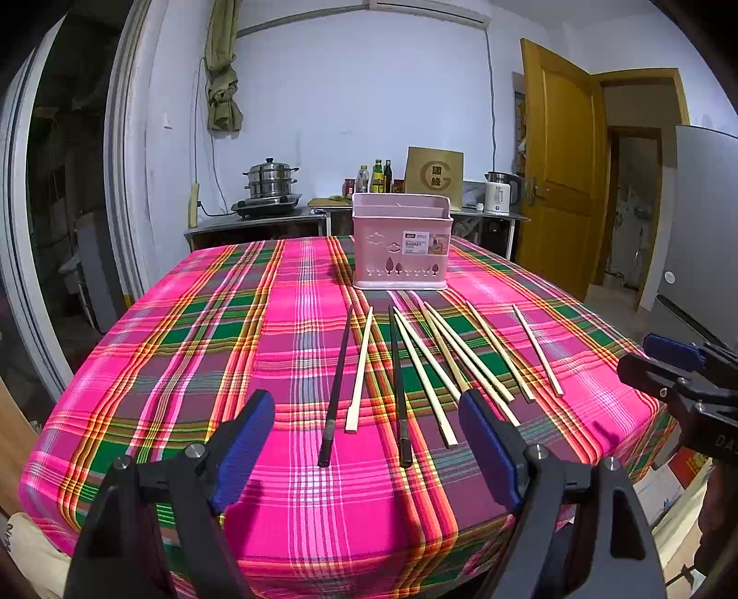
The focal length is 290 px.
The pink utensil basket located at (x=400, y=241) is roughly 5.4 in across.
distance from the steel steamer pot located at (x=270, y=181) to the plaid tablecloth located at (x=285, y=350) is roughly 51.3 in
